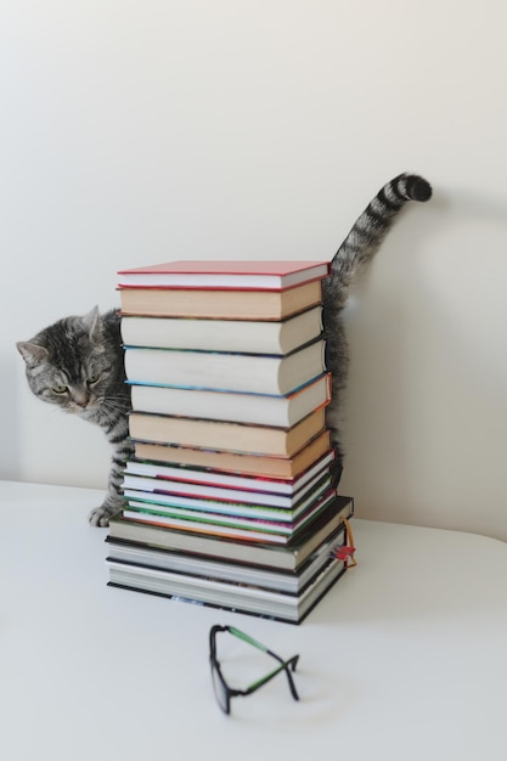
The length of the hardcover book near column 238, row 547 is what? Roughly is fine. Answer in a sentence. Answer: The span of the hardcover book near column 238, row 547 along its longest direction is 25 centimetres.
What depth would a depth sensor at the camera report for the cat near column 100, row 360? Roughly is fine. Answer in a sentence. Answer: The distance between the lens and the cat near column 100, row 360 is 143 centimetres.
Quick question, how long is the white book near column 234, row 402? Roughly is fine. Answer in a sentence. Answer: In real life, the white book near column 234, row 402 is about 20 centimetres long.
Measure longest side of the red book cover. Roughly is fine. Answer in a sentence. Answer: The longest visible dimension of the red book cover is 21 centimetres.
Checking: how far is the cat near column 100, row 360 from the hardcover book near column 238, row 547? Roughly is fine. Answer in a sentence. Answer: Between the cat near column 100, row 360 and the hardcover book near column 238, row 547, the distance is 34 centimetres.
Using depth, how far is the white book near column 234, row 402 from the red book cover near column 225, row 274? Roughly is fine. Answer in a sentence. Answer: The straight-line distance between the white book near column 234, row 402 and the red book cover near column 225, row 274 is 13 centimetres.
